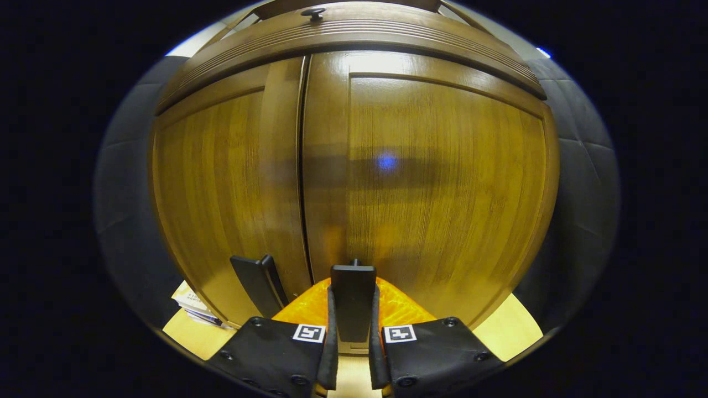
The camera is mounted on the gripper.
camera to the point at <426, 158> distance pls
Answer:
4.5 inches
What's the spatial distance between the point at <336, 197> and the point at <407, 129>?
Answer:
2.9 inches
The point at <438, 146> is how far from the camera?
Answer:
4.4 inches
What's the z-distance of the point at <407, 129> from the camera?
Answer:
4.3 inches
How far off is the point at <229, 176> from whoever took this picture?
Answer:
4.8 inches
Is the separation between the point at <373, 166> and the camera under 10 inches?
Answer:
yes
The point at <290, 173> — depth?
Answer:
4.6 inches
I want to know how far the point at <336, 197> is from the camera.
Answer:
4.8 inches
